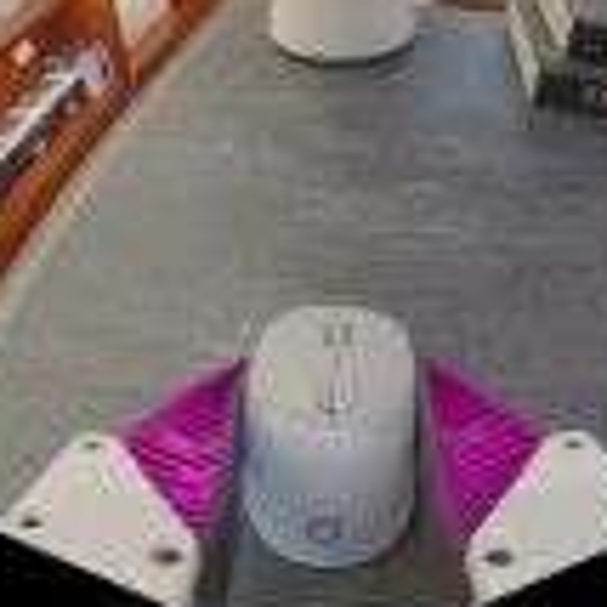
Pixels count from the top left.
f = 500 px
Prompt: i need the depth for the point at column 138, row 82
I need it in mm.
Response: 1697

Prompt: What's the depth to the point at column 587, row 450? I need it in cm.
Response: 9.7

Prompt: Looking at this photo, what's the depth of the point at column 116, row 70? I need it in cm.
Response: 158.7

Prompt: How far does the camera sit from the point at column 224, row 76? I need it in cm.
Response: 35.5

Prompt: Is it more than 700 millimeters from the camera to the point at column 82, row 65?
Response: yep

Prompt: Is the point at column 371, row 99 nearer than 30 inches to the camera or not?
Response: yep

